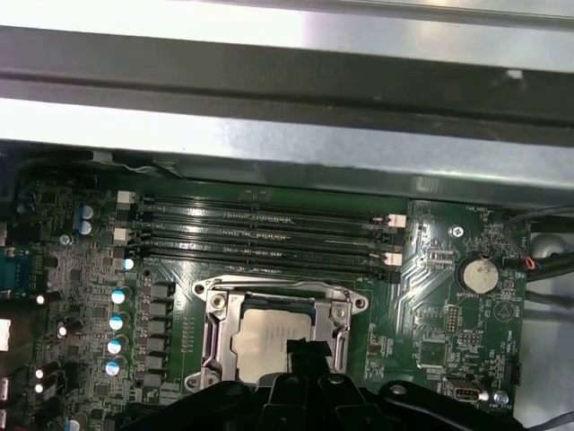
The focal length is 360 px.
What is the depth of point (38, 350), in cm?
21.3
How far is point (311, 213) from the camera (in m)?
0.209
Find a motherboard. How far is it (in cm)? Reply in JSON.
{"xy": [130, 268], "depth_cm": 21.3}
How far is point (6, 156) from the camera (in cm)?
16.1
